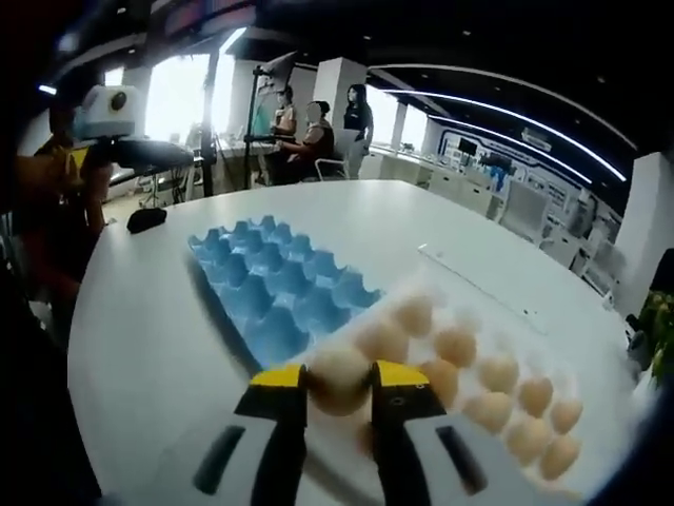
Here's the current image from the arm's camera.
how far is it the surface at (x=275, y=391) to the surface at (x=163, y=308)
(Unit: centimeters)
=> 20.5
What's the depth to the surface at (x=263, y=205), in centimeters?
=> 47.4
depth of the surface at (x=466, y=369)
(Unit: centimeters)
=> 14.8
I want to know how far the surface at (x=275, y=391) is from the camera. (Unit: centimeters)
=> 7.2
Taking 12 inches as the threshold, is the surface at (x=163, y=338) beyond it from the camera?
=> nope
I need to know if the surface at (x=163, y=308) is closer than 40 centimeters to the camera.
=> yep
